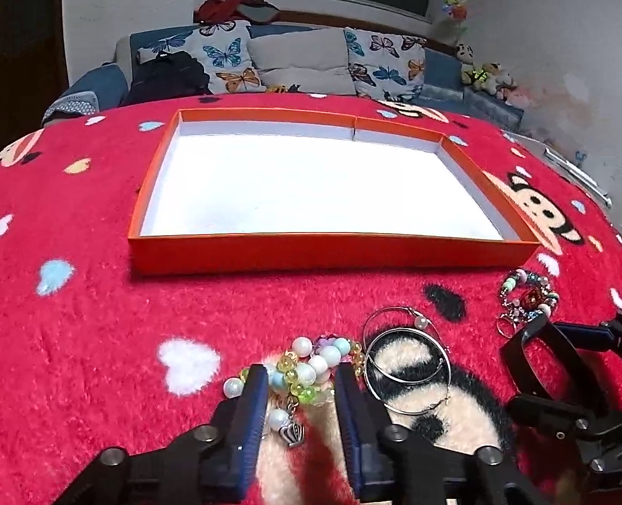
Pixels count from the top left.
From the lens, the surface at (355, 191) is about 0.27 metres away.
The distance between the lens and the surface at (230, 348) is 0.15 metres.
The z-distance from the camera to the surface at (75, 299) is 0.16 metres.
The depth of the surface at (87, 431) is 0.10 metres.
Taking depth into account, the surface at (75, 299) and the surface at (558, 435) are 0.28 metres apart.
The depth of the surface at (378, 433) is 0.07 metres.
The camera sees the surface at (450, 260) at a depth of 0.21 metres.
